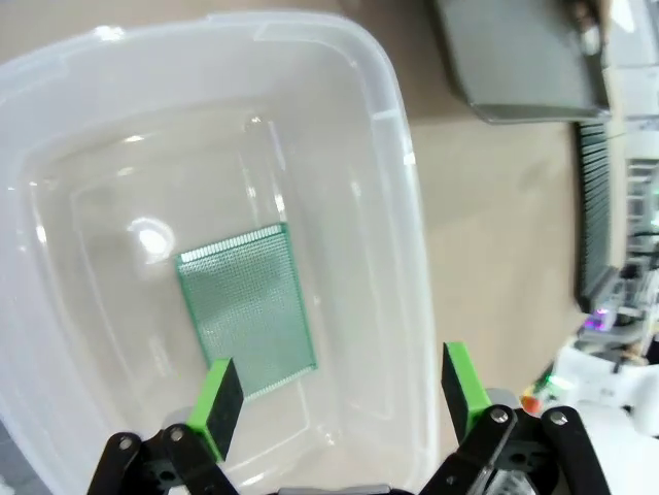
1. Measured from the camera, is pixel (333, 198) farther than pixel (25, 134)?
yes
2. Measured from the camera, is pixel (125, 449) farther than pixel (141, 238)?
no
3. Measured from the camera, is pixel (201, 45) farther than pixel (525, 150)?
no
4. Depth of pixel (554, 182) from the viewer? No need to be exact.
0.48 m
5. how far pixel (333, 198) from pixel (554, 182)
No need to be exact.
0.42 m
